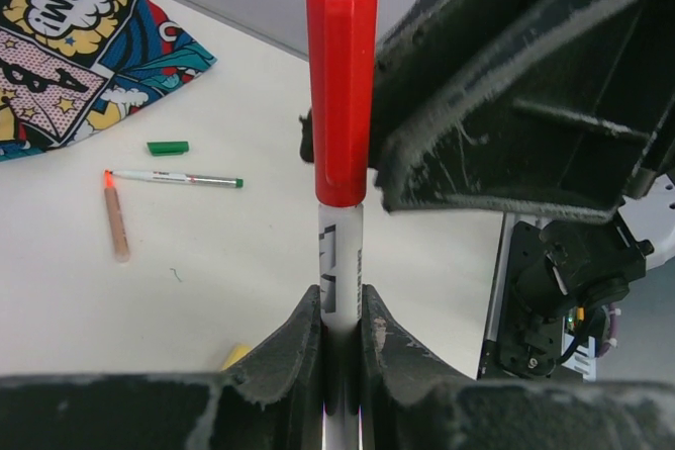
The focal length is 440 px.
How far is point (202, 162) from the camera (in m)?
0.48
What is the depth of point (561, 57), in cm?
9.2
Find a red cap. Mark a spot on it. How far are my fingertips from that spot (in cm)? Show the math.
Where the fingertips would meet: pixel (342, 292), depth ≈ 14.9 cm
Red cap: pixel (333, 47), depth ≈ 7.2 cm
Forward = object depth - fingertip depth = 7.2 - 14.9 = -7.7 cm
Right of the fingertips ≈ 0.0 cm
Down from the fingertips ≈ -5.0 cm
Total distance = √(forward² + right² + down²) = √((-7.7)² + 0.0² + (-5.0)²) = 9.2 cm
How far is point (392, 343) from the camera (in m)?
0.09
